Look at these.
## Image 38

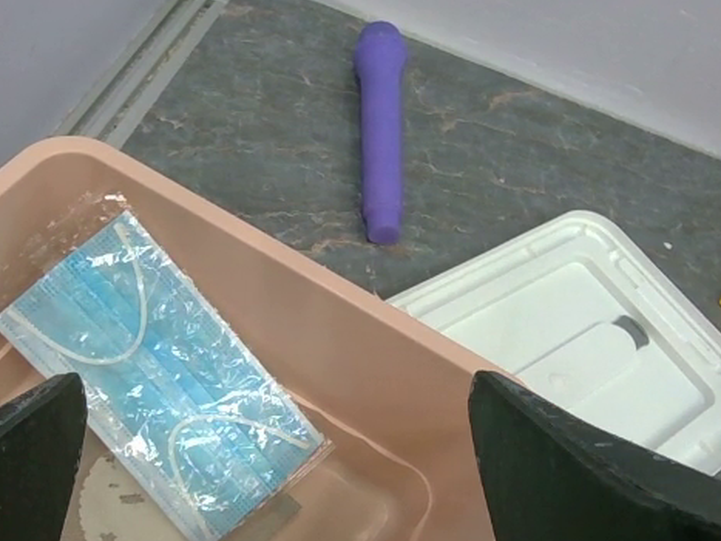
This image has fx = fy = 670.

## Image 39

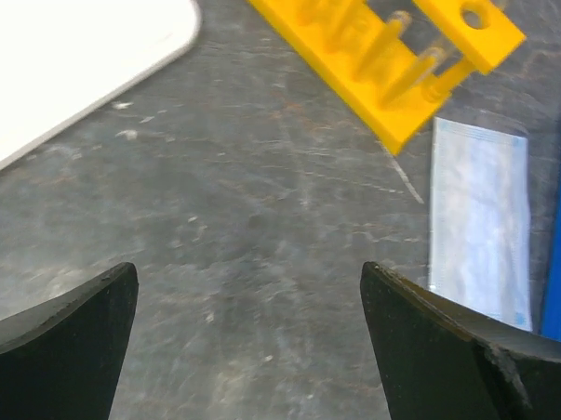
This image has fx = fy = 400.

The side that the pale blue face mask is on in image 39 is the right.
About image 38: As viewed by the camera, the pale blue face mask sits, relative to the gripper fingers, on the left.
